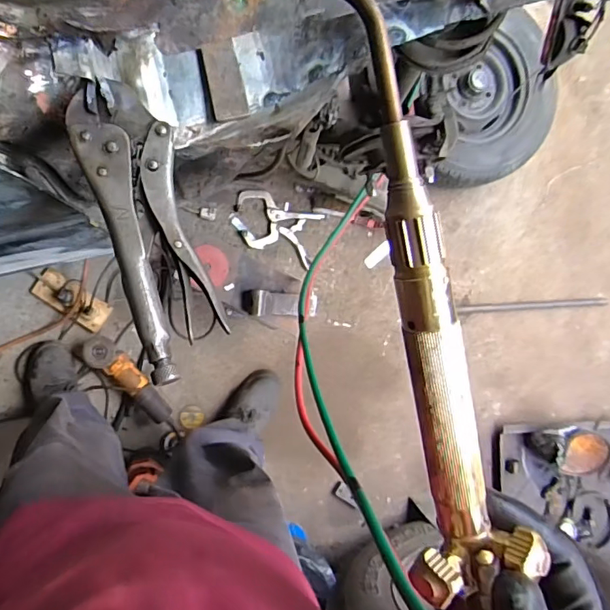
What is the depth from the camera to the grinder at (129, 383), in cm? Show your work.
Edge pixels: (80, 344), (173, 421)
Physical size across the line of sight: about 31.5 cm
Size in the image = sqrt((173 - 80)^2 + (421 - 344)^2) = 121 px
Focal length: about 490 px
Depth = focal length * physical size / size in the image = 490 * 31.5 / 121 = 127.6 cm
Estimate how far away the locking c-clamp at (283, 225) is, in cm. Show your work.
Edge pixels: (230, 224), (308, 255)
Physical size across the line of sight: about 23.9 cm
Size in the image = sqrt((308 - 230)^2 + (255 - 224)^2) = 84 px
Depth = focal length * physical size / size in the image = 490 * 23.9 / 84 = 139.4 cm
